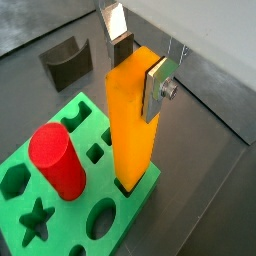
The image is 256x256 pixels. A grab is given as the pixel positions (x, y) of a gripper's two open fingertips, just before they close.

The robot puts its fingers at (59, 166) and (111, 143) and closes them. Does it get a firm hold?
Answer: No

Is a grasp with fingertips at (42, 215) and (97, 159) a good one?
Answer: No

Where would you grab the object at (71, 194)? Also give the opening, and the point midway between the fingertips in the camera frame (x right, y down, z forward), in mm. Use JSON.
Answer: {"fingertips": [[33, 180], [78, 138]], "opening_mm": 72, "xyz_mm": [-95, 31, 219]}

